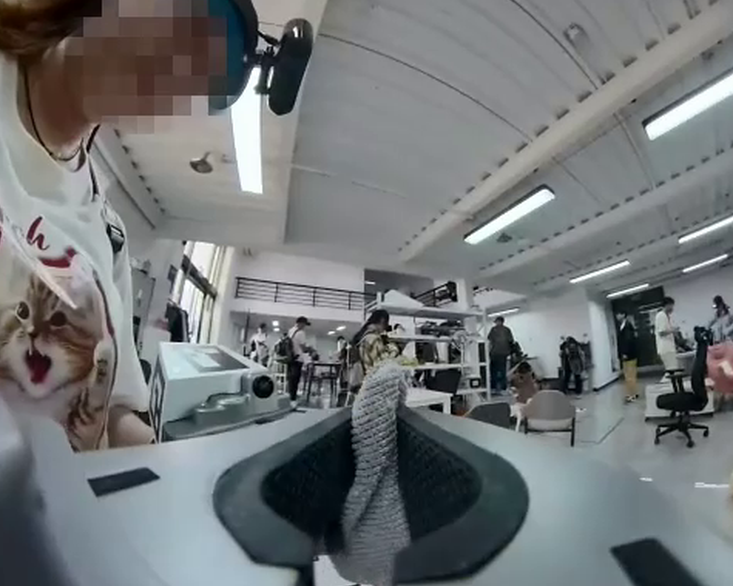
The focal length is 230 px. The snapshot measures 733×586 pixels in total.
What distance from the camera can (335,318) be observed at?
5.605 meters

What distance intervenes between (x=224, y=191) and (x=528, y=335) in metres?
6.544

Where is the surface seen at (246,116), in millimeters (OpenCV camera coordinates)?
(-798, -1150, 1214)

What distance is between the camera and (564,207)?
2396mm

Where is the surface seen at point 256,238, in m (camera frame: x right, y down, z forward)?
(-1.654, -0.822, 3.293)

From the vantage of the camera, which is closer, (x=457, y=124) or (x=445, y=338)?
(x=457, y=124)

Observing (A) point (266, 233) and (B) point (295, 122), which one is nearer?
(B) point (295, 122)

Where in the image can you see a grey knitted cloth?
(378, 497)

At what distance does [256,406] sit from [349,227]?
333.2 cm

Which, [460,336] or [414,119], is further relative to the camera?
[460,336]

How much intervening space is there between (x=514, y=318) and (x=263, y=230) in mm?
5765

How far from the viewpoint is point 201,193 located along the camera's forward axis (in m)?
2.474

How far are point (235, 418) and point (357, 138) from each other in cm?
222.8

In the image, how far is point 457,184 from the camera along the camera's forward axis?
7.591 ft

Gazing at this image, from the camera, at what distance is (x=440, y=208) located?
2.704m

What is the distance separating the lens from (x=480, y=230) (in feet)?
8.218

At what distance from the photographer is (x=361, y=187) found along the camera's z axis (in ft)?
8.113

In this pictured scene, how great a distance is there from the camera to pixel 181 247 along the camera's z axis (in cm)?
371.5
